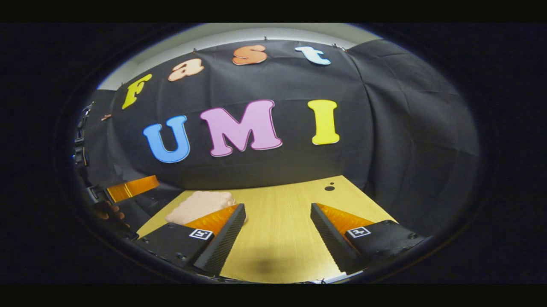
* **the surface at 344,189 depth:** 60.0cm
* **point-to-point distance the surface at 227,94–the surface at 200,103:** 15.3cm
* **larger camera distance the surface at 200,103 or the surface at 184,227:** the surface at 200,103
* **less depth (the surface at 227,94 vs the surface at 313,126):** the surface at 227,94
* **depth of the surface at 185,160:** 61.9cm
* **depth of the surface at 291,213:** 51.3cm
